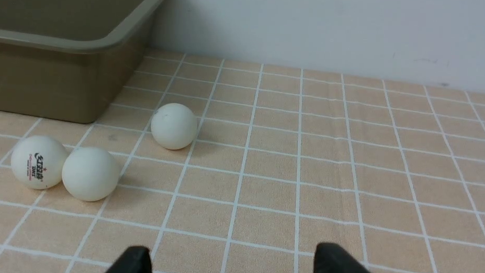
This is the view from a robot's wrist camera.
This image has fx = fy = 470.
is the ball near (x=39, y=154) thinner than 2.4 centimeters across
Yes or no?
no

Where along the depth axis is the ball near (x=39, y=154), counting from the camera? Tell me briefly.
Approximately 33.8 centimeters.

